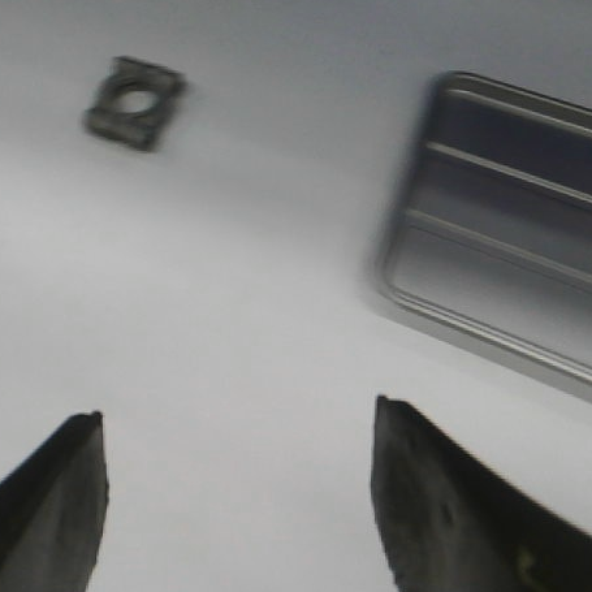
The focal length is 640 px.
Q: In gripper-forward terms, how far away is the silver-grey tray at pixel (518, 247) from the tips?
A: approximately 205 millimetres
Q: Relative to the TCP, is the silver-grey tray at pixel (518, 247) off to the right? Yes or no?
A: yes
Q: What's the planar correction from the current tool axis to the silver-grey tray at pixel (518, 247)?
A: 139 millimetres right, then 26 millimetres down
